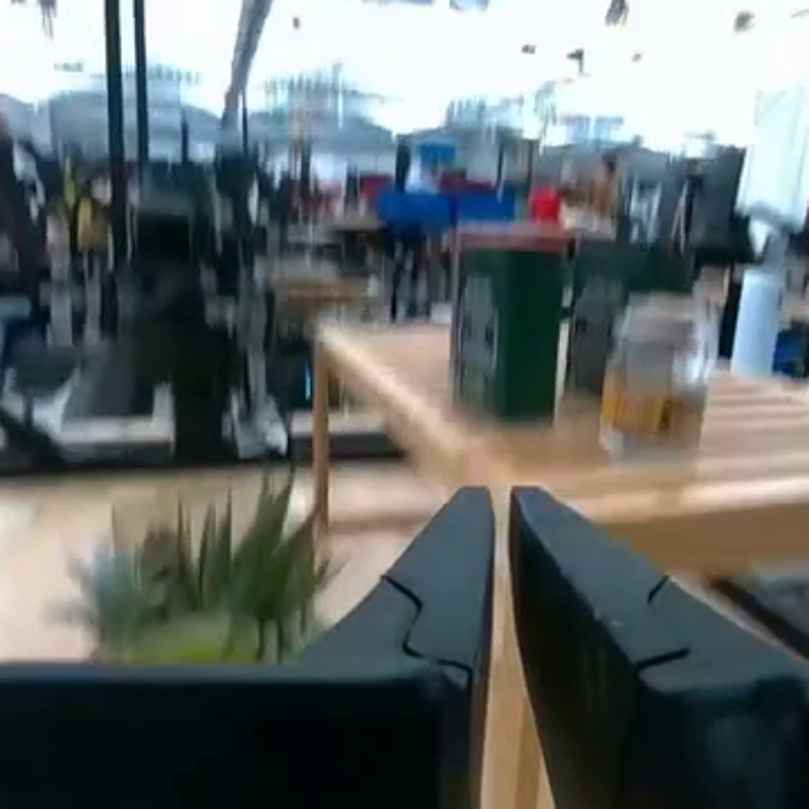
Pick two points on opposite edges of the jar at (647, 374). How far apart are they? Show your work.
Physical size ≈ 4.1 cm
Endpoints: (607, 366), (706, 386)
Size in pixels = √((706 − 607)² + (386 − 366)²) = 101 px
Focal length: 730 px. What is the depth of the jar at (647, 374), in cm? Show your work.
Depth = focal length × physical size / size in pixels = 730 × 4.1 / 101 = 29.6 cm
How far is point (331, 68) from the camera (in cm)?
321.4
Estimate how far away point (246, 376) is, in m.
0.73
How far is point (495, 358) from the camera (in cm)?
31.5
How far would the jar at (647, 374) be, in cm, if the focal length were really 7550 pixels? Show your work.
Depth = focal length × physical size / size in pixels = 7550 × 4.1 / 101 = 306.5 cm
